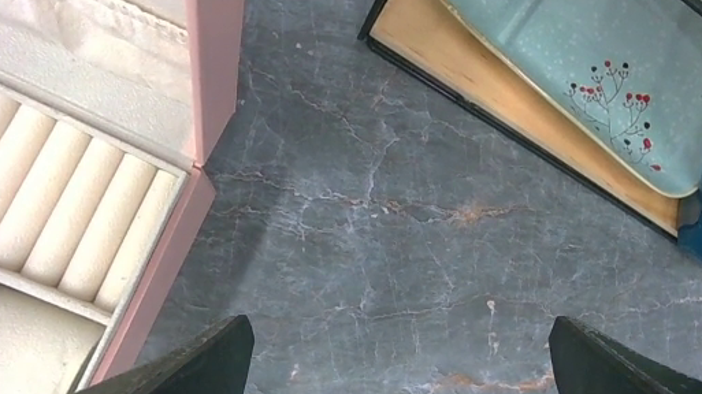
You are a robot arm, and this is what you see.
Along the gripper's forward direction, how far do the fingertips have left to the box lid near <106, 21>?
8.0 centimetres.
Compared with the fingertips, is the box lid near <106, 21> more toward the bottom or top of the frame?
Top.
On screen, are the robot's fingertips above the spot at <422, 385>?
Yes.
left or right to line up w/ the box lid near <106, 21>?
Left.
